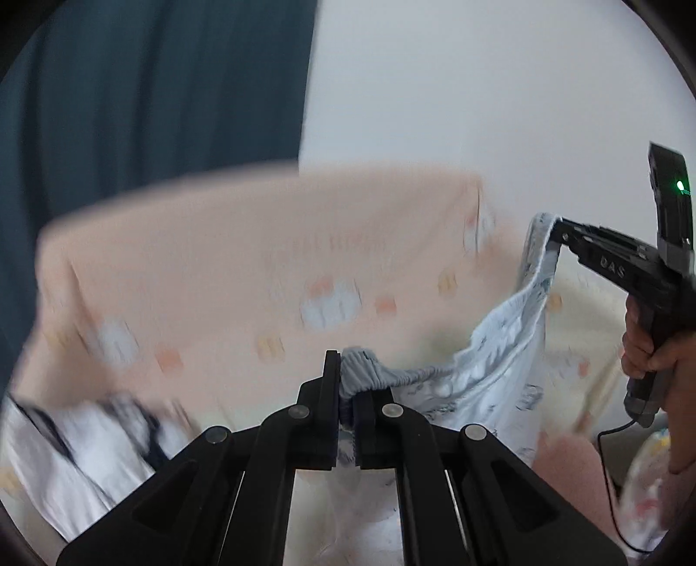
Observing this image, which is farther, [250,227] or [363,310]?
[363,310]

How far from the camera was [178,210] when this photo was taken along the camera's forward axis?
0.48 m

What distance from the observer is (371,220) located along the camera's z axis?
63.5cm

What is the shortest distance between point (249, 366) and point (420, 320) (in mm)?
498

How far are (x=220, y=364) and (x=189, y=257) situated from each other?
0.28m

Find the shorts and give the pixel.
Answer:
[500,348]

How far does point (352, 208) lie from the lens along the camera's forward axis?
1.987 ft

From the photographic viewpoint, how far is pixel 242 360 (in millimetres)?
625

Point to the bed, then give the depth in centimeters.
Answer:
(261, 270), 60.5 centimeters

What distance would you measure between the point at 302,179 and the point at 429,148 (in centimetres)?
41.4

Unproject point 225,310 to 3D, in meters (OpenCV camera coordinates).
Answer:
(-0.298, 0.052, 0.618)

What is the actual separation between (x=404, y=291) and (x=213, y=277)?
52.3 cm

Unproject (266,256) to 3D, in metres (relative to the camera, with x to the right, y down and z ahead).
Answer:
(-0.181, -0.077, 0.593)

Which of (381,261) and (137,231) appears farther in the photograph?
(381,261)

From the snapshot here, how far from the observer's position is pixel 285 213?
1.844 feet

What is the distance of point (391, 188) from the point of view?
24.14 inches

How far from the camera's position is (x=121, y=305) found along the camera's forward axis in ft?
1.65

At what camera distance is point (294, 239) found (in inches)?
23.47
